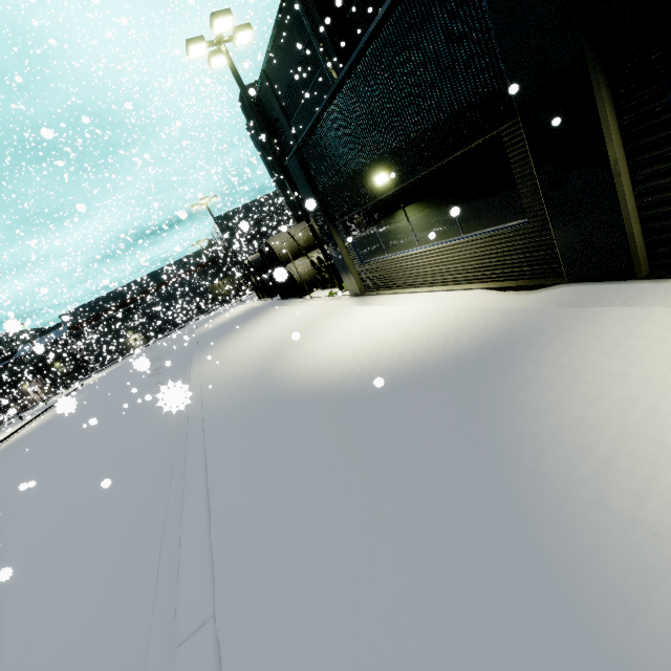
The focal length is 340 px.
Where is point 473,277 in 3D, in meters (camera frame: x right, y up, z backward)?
(2.96, 1.25, -7.20)

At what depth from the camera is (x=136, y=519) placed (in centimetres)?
521

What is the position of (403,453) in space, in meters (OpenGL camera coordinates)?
(0.67, -1.17, -3.31)

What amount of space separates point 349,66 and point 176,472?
834 cm

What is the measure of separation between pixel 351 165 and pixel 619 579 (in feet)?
29.7

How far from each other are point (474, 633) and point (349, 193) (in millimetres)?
9502

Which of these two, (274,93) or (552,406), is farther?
(274,93)

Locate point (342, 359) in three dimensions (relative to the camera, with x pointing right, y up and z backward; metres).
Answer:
(0.13, -0.46, -6.56)

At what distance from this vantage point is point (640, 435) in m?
2.36

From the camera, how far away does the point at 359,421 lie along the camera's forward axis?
4203 millimetres

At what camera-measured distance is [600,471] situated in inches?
89.1

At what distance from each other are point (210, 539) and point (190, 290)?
67.6 meters

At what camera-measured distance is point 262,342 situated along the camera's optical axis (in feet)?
38.9

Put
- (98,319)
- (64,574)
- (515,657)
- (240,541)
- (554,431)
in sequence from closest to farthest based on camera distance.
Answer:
(515,657), (554,431), (240,541), (64,574), (98,319)

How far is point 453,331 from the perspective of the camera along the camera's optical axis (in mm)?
5297

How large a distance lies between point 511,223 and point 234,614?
21.5ft

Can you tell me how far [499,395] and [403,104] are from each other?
5814mm

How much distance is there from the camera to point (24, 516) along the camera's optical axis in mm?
7824

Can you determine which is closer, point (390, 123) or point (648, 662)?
point (648, 662)

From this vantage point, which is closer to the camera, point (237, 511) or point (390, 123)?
point (237, 511)

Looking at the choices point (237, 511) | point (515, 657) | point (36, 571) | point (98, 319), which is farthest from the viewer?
point (98, 319)

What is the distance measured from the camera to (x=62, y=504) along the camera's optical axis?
289 inches

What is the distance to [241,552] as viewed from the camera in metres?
3.15
